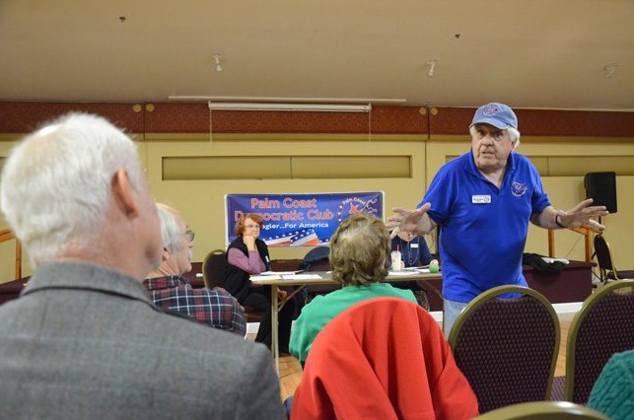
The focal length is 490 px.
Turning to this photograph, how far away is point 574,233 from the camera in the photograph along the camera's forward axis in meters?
8.00

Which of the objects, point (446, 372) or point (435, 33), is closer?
point (446, 372)

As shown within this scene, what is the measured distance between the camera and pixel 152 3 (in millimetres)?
5085

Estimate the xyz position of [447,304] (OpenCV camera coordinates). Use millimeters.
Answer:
(552, 399, 2081)

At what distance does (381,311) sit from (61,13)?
5316mm

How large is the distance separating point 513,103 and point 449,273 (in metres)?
6.36

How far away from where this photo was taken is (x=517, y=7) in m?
5.46

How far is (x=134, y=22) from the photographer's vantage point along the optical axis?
5332mm

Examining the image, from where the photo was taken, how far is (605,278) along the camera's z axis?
6.41 m

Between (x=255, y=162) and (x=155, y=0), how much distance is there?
2750 mm

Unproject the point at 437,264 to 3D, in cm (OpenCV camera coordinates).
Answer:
(107, 48, 435)

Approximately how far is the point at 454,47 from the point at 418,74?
2.19 ft

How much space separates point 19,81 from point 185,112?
2.07m

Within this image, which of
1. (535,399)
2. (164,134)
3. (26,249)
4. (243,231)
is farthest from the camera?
(164,134)

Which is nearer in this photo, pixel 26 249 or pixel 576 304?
pixel 26 249

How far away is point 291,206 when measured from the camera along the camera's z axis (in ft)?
21.2

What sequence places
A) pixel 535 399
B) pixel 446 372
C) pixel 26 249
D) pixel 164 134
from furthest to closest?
pixel 164 134
pixel 535 399
pixel 446 372
pixel 26 249

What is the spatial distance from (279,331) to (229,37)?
338 cm

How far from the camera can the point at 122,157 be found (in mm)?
640

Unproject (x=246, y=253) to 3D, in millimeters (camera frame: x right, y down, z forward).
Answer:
(-609, 381, 4276)

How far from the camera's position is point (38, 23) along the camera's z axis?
205 inches

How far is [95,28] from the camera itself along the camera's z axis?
537 centimetres
